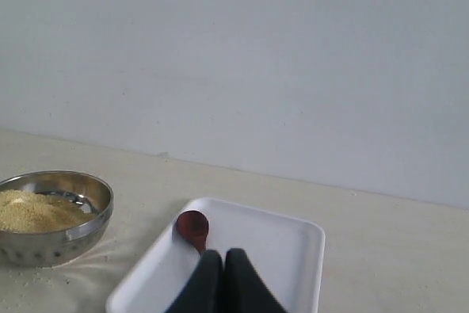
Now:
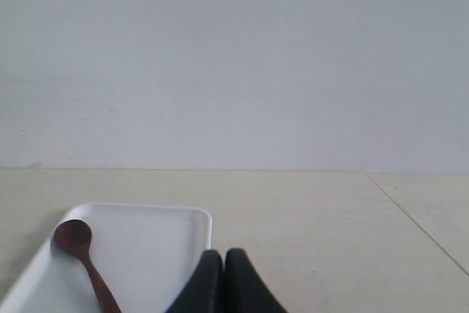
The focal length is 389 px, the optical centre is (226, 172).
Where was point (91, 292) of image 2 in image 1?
hidden
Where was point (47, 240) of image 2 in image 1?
[170, 225]
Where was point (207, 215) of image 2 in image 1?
[321, 232]
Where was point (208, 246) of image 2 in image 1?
[320, 263]
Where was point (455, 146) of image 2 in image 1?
out of view
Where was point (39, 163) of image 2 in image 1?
[167, 153]
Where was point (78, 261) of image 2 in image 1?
[195, 250]
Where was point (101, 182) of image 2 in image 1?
[218, 179]
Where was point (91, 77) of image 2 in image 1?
[227, 79]
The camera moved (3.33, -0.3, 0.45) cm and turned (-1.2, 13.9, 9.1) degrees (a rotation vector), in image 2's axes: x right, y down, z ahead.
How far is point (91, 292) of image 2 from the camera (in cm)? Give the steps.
Same point in image 1: hidden, so can't triangulate
Estimated depth ~ 41.0 cm
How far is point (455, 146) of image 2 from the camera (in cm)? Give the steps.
Same point in image 1: out of view, so can't triangulate
Estimated depth ~ 71.8 cm
